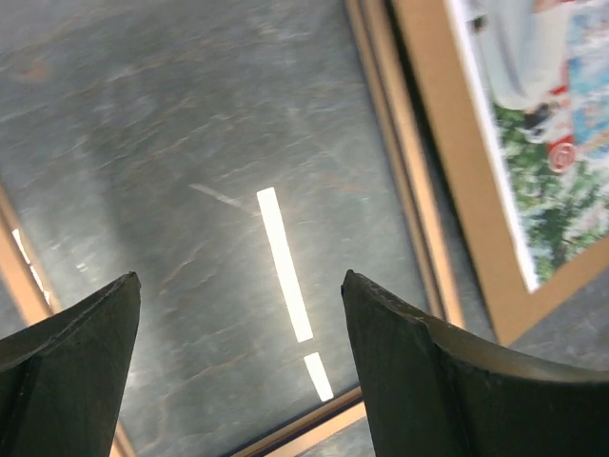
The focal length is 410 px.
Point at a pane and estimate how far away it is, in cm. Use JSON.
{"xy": [158, 109], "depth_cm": 30.6}
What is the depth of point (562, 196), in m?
0.404
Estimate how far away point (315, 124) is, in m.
0.343
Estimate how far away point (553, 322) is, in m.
0.453
